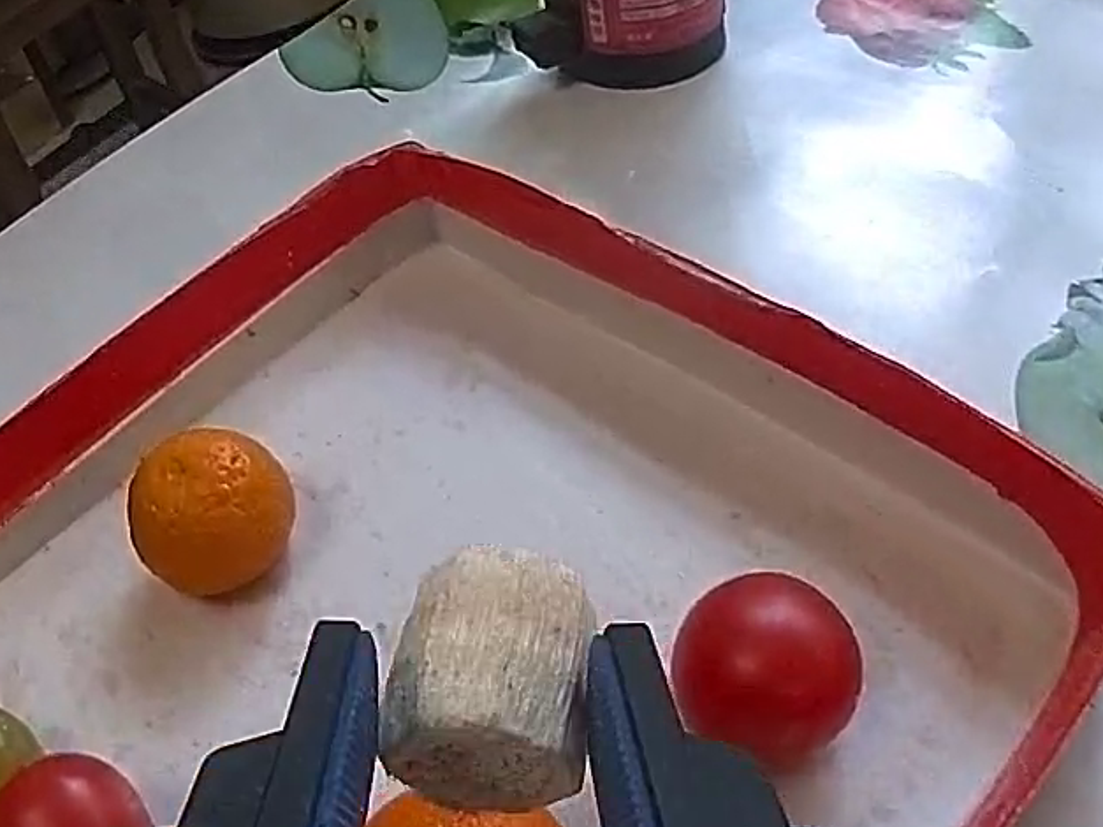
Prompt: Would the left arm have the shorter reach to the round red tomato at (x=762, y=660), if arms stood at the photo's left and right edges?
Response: no

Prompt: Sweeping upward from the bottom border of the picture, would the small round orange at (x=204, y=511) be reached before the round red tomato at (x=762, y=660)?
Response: no

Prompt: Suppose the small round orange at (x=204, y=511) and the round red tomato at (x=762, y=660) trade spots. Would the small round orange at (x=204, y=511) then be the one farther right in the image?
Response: yes

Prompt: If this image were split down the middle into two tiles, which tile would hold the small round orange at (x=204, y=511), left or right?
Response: left

